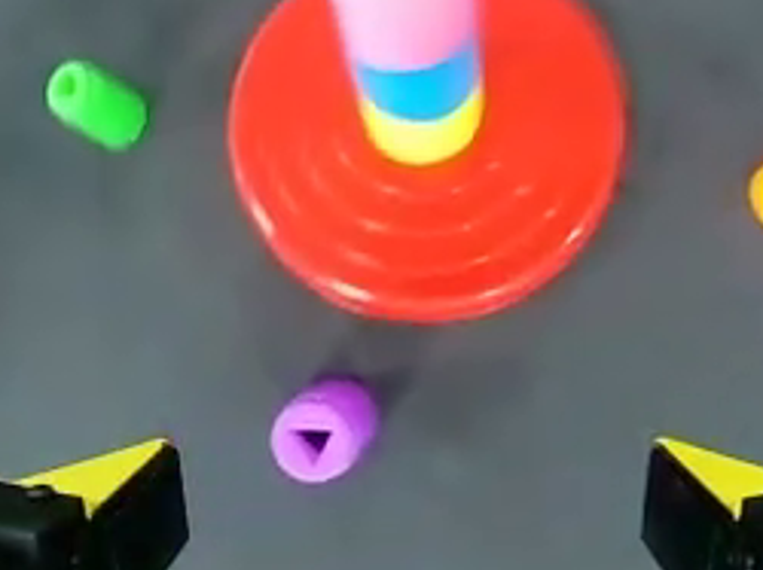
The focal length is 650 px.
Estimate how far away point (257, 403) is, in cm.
27.0
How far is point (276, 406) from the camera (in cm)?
27.0
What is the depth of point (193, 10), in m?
0.299
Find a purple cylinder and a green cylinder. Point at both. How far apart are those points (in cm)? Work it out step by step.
Purple cylinder: pixel (321, 437), depth ≈ 23.1 cm
Green cylinder: pixel (90, 102), depth ≈ 24.4 cm
Difference in the image plane ≈ 16.9 cm
Depth difference = 24.4 − 23.1 = 1.3 cm
Straight-line distance = √(difference in the image plane² + depth difference²) = √(16.9² + 1.3²) = 16.9 cm
